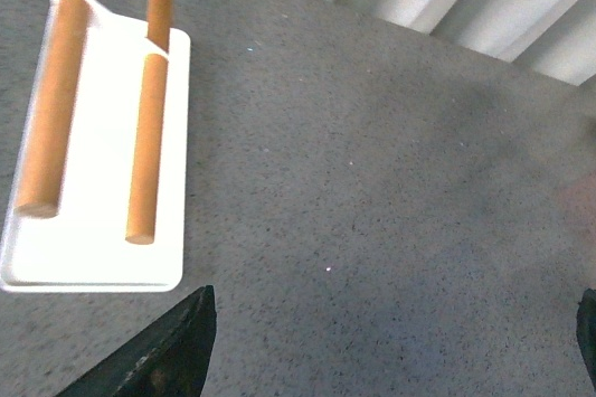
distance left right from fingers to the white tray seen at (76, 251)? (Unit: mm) left by 196 mm
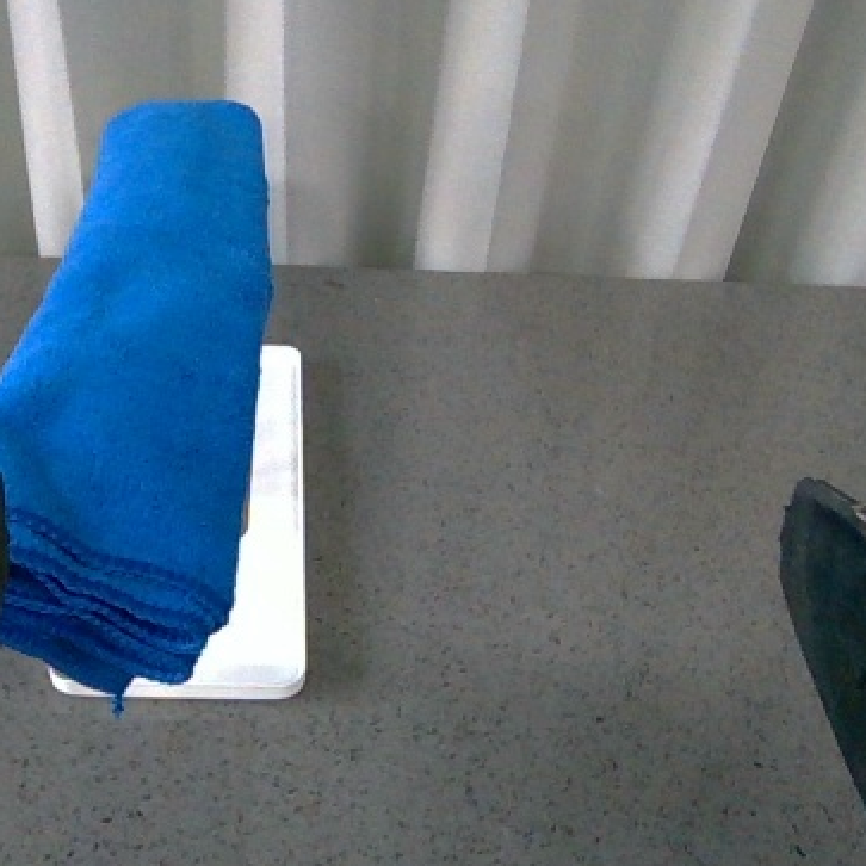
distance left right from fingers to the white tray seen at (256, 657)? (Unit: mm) left by 27 mm
